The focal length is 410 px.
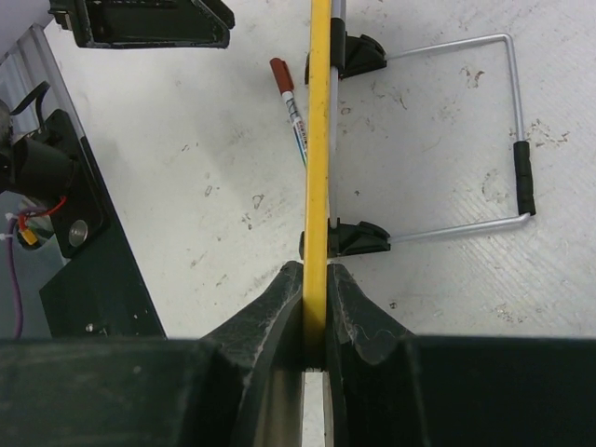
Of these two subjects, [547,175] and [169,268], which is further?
[169,268]

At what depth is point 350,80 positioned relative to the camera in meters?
0.357

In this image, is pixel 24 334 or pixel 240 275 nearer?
pixel 240 275

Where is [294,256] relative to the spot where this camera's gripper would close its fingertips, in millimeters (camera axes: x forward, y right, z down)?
(193, -8, 10)

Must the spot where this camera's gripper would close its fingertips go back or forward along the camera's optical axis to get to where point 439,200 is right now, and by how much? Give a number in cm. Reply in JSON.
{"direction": "forward", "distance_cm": 14.8}

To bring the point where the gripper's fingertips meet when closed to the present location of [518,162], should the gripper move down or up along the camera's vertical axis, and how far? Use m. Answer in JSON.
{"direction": "up", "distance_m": 0.061}

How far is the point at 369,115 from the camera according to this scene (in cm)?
34.0

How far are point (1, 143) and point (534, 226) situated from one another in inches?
18.44

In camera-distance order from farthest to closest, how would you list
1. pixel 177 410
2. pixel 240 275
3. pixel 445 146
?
pixel 240 275, pixel 445 146, pixel 177 410

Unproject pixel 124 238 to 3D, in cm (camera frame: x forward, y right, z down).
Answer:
(44.0, -18.4, 1.6)

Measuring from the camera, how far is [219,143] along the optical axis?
0.409m

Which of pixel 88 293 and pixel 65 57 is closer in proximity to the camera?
pixel 88 293

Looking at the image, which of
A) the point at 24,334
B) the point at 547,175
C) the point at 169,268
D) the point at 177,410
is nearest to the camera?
the point at 177,410

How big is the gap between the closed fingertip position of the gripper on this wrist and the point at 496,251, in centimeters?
18.0

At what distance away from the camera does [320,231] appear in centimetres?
10.8

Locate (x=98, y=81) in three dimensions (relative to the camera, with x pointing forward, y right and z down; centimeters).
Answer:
(52.7, -25.3, -18.1)

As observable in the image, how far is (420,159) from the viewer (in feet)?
1.021

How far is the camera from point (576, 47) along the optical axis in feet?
0.905

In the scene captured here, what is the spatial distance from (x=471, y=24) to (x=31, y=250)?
0.539 meters

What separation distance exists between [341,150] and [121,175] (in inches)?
10.42

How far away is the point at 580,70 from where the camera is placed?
0.892 ft

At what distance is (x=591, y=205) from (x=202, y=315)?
1.045ft

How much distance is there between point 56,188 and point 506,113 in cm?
46.6

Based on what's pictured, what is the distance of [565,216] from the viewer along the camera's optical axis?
0.844 feet

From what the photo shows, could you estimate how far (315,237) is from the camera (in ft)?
0.354

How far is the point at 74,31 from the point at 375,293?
25.7 cm

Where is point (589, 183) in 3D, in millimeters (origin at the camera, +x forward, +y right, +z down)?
(255, 193, -26)
